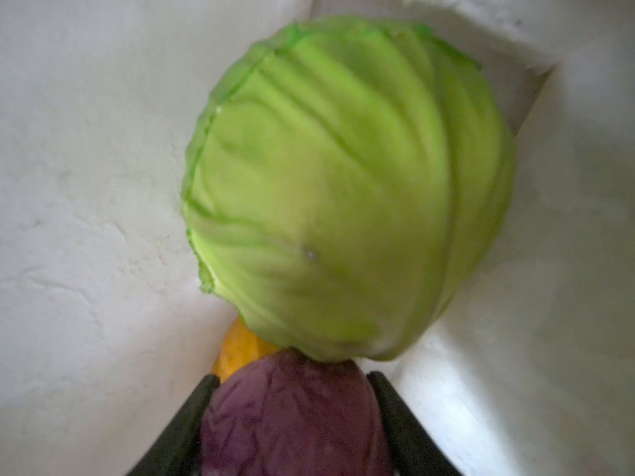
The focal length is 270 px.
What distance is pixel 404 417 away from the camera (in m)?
0.074

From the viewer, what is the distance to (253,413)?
0.065 metres

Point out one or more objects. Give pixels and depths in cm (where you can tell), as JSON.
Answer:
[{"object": "purple vegetable", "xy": [294, 421], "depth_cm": 6.4}, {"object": "green cabbage", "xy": [347, 185]}]

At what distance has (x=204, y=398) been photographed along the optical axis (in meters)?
0.077

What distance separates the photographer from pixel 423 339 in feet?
0.432

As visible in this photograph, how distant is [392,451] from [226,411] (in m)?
0.044

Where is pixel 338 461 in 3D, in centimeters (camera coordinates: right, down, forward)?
(0.4, 4.7, 6.1)

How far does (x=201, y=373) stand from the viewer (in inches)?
6.39

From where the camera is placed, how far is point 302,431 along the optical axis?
0.206ft

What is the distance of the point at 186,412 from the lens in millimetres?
71

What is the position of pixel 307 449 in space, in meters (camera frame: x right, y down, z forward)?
(-0.003, 0.045, 0.061)

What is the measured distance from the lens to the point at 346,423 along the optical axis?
6.7 cm

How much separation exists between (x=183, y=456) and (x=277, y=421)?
2.3 cm

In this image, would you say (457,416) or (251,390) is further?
(457,416)

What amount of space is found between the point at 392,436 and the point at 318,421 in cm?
2.1

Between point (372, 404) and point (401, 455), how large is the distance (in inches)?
0.47
